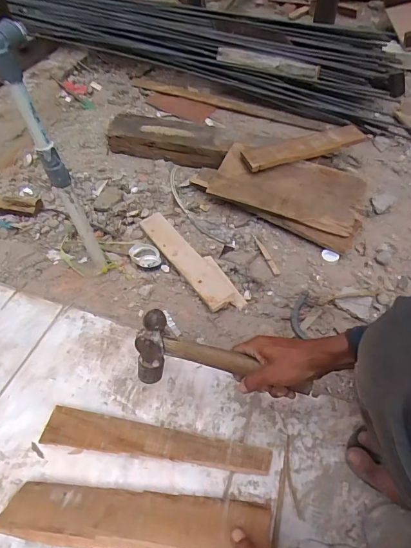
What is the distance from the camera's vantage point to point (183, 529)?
46.1 cm

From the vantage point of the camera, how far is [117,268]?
2.711 ft

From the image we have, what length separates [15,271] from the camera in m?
0.813

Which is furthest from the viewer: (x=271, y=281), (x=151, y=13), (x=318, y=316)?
(x=151, y=13)

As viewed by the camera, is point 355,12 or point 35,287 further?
point 355,12

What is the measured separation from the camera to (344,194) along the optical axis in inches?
33.30

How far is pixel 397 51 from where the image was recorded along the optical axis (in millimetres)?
1215

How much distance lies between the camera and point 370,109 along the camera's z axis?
1.096 metres

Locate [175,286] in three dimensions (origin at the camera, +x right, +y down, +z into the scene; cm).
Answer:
(-6.4, 2.8, 79.8)

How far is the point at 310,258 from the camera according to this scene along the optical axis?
83.3cm

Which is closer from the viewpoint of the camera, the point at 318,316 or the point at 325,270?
the point at 318,316

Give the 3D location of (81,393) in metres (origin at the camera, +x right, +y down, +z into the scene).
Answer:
(-0.205, 0.198, 0.621)

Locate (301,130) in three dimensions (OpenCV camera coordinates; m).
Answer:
(0.311, -0.463, 1.155)

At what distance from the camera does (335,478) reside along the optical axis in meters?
0.520

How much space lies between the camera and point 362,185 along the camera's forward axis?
2.772 feet

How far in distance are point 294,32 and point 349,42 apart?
0.648ft

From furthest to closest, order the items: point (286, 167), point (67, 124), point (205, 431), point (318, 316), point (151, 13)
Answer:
1. point (151, 13)
2. point (67, 124)
3. point (286, 167)
4. point (318, 316)
5. point (205, 431)

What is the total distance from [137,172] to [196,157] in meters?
0.186

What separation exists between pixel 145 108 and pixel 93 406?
1.047 metres

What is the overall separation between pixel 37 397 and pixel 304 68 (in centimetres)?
114.7

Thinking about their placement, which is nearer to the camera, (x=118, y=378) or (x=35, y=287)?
(x=118, y=378)

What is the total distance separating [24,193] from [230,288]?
664 mm

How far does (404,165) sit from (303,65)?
455mm
